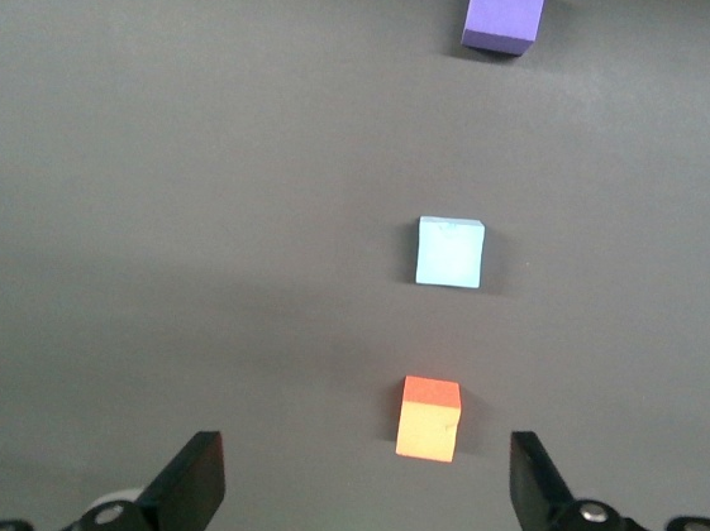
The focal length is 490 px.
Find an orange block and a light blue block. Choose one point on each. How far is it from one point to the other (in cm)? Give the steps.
Orange block: pixel (432, 403), depth: about 51.0 cm
Light blue block: pixel (449, 256), depth: about 46.4 cm
Gap across the image: about 15.3 cm
Depth gap = 51.0 - 46.4 = 4.6 cm
Distance = sqrt(gap across the image^2 + depth gap^2) = sqrt(15.3^2 + 4.6^2) = 16.0 cm
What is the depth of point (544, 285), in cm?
52.8
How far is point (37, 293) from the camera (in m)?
0.576
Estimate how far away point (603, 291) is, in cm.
52.4
